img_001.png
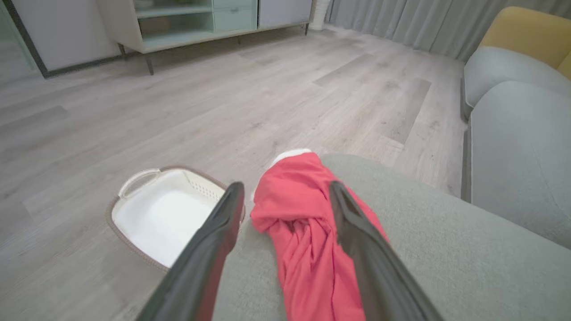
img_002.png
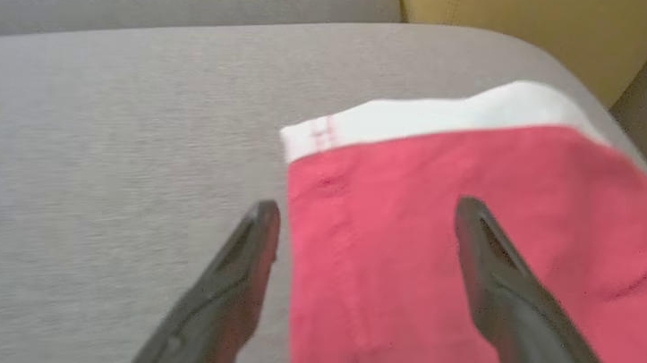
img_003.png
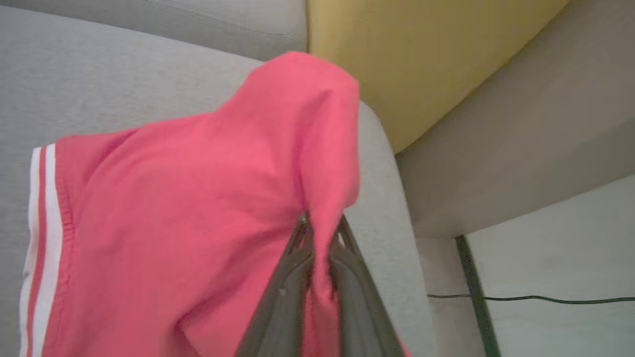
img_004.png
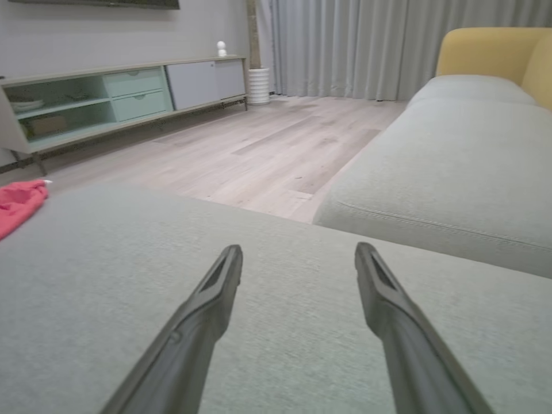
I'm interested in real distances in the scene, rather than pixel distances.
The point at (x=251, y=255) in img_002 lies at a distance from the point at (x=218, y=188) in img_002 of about fifteen centimetres.
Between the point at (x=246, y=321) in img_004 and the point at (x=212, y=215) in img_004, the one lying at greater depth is the point at (x=212, y=215) in img_004.
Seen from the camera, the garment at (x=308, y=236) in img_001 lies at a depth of twenty-four centimetres.
